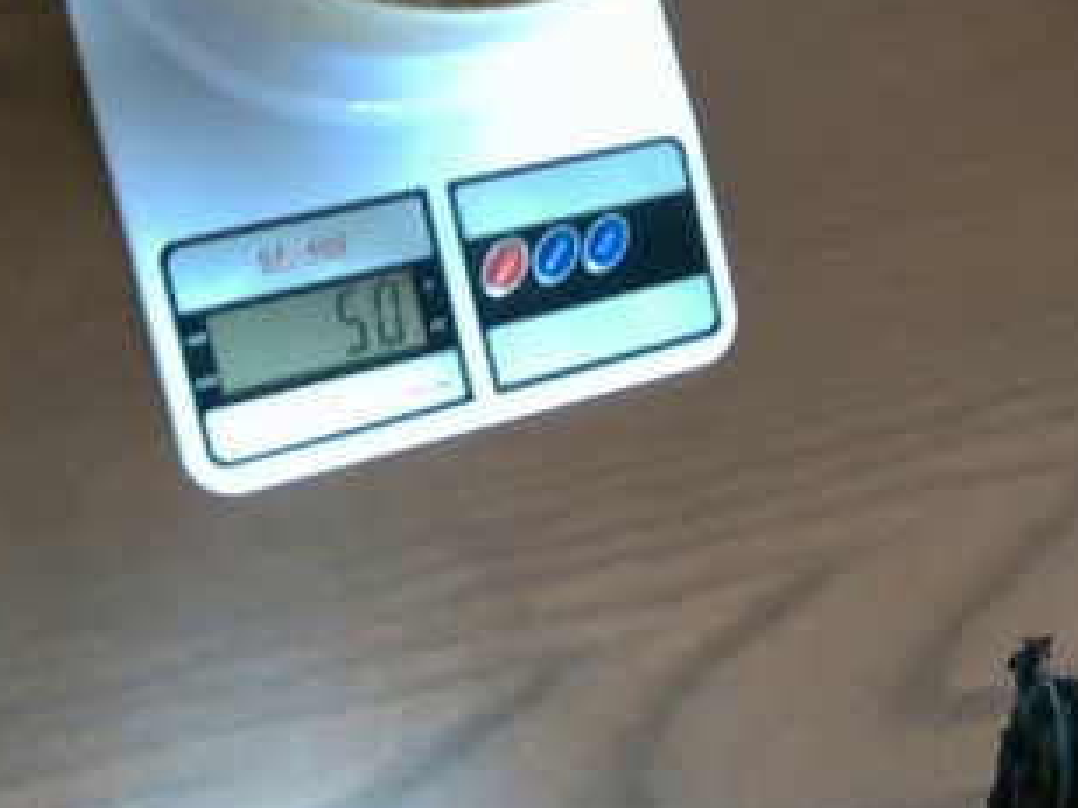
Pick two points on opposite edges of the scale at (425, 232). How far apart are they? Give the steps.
True size ≈ 15.0 cm
Edge pixels: (111, 170), (668, 31)
Apparent size = sqrt((668 - 111)^2 + (170 - 31)^2) = 574 px
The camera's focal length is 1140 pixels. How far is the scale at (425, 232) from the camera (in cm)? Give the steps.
Depth = focal length * true size / apparent size = 1140 * 15.0 / 574 = 29.8 cm
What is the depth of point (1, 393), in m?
0.274
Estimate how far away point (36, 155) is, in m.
0.283
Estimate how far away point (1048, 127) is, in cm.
36.6
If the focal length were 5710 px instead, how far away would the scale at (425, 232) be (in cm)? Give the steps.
Depth = focal length * true size / apparent size = 5710 * 15.0 / 574 = 149.2 cm
